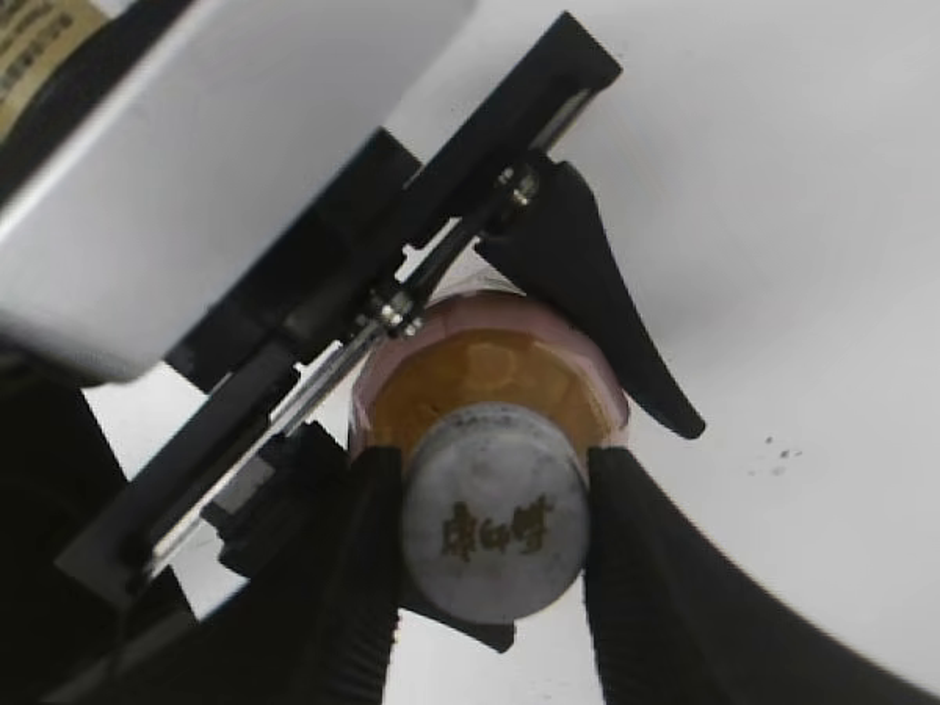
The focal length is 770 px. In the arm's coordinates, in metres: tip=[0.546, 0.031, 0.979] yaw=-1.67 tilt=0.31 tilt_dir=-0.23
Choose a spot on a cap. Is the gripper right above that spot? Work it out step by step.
Cap: pixel (494, 525)
Where the gripper would land: (497, 508)
Offset right in the image ≈ -0.001 m
Offset up in the image ≈ 0.001 m
Image right, in the arm's axes = (cos(yaw), sin(yaw)) = (cos(-1.67), sin(-1.67)) = (-0.099, -0.995)
Image up, in the arm's axes = (-sin(yaw), cos(yaw)) = (0.995, -0.099)
Move = offset right × image right + offset up × image up = -0.001 × (-0.099, -0.995) + 0.001 × (0.995, -0.099) = (0.001, 0.001) m
New position = tip + move = (0.546, 0.031) + (0.001, 0.001) = (0.547, 0.032) m
Distance to move = √(0.001² + 0.001²) = 0.001 m
Lined up (within 0.02 m)? 0.001 < 0.02, so yes
